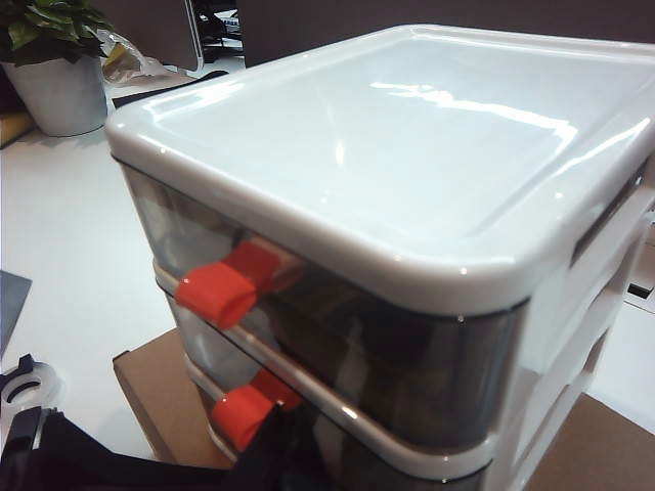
Question: Estimate the distance from the camera to point 38,322.
Answer: 43.0 centimetres

Question: Can you see a potted plant?
Answer: yes

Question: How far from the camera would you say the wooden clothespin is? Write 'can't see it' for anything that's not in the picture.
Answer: can't see it

Question: For this image, determine the depth of point 42,368.
Answer: 37.5 centimetres

